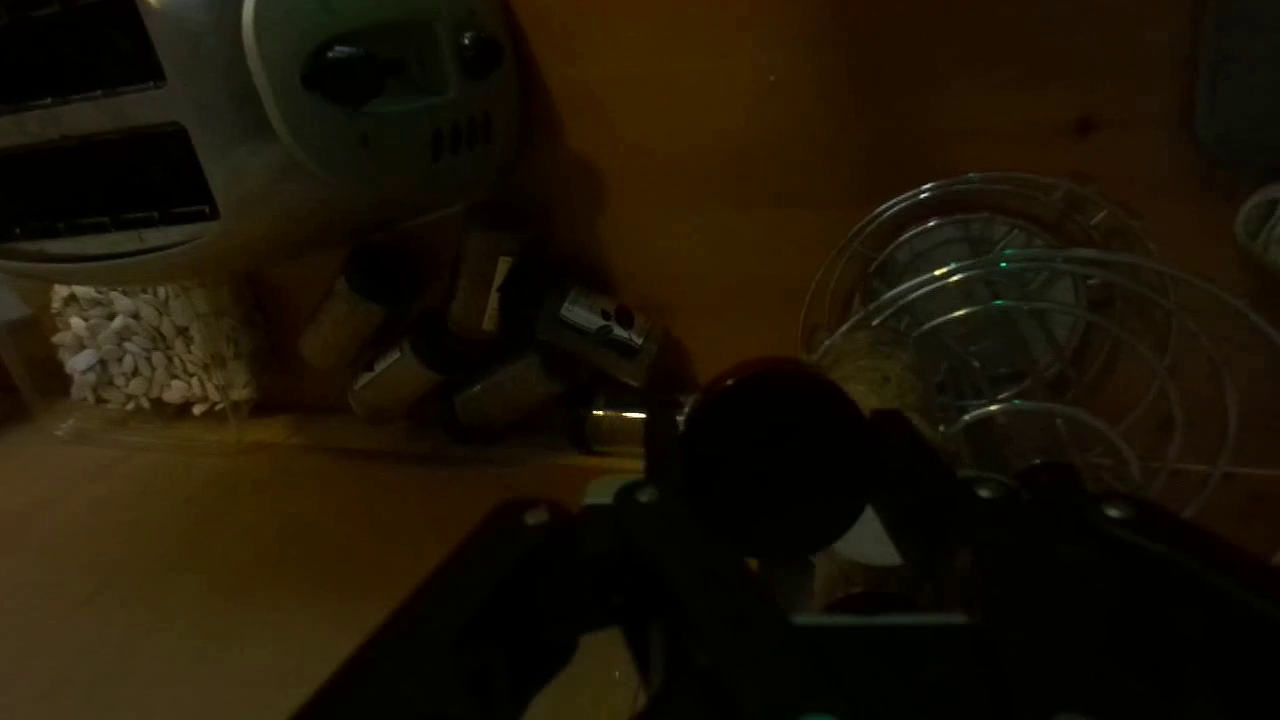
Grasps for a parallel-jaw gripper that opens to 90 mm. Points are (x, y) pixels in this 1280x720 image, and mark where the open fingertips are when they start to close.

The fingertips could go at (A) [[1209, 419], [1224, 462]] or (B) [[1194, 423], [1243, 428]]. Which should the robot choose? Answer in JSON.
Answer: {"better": "B", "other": "too_narrow"}

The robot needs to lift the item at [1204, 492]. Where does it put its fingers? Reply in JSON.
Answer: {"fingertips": [[1185, 440], [1248, 441]]}

